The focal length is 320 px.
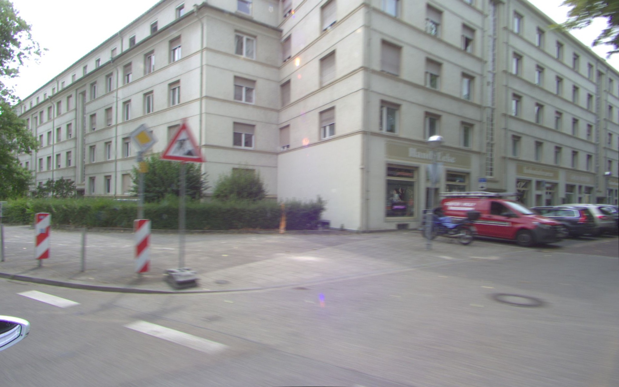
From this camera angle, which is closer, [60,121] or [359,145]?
[359,145]

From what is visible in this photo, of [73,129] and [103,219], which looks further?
[73,129]

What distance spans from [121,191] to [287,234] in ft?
69.3

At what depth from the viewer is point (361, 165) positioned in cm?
1545

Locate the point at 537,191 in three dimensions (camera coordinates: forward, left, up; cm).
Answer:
(2569, -1846, 63)

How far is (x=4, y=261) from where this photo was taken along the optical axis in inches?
298

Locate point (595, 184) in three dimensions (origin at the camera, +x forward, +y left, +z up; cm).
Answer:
(3282, -2958, 145)

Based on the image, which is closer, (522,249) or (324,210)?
(522,249)

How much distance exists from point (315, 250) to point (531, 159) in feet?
77.2

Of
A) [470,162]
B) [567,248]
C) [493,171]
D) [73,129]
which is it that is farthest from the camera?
[73,129]

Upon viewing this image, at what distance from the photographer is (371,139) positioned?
15.8 meters

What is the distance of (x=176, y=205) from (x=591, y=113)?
131 feet

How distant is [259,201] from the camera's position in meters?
14.5

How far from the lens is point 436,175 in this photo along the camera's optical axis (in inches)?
415

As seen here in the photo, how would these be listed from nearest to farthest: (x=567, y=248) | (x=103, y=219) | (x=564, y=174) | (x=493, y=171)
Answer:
1. (x=567, y=248)
2. (x=103, y=219)
3. (x=493, y=171)
4. (x=564, y=174)

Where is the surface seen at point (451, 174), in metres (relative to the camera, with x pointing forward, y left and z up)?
(23.24, -10.39, 1.73)

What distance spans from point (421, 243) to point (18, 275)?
11914mm

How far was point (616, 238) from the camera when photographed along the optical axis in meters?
16.5

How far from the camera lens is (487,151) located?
71.6ft

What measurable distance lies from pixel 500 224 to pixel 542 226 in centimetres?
146

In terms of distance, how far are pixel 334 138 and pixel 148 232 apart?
12571 mm

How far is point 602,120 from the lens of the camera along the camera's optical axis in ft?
113

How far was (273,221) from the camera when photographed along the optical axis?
1401 cm
